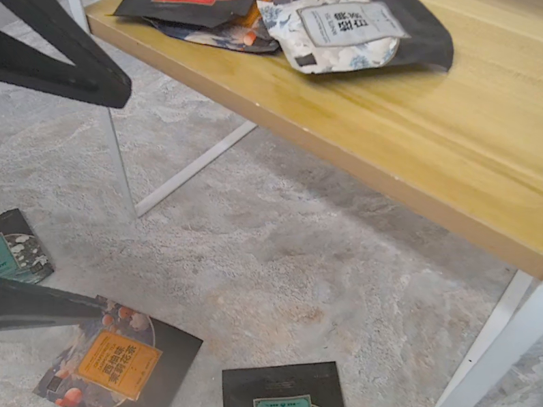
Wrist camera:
sensor-to-spot at (219, 321) distance = 335 millimeters
straight-line distance the spot at (248, 403) to the spot at (219, 321) = 65 millimeters
foreground pick, the spot at (248, 403) vs the spot at (470, 228) = the spot at (470, 228)
which nearer the spot at (450, 365) or the spot at (307, 91) = the spot at (307, 91)
which nearer the spot at (374, 322) or the spot at (361, 150) = the spot at (361, 150)
the spot at (307, 91) → the spot at (361, 150) length = 48 millimeters
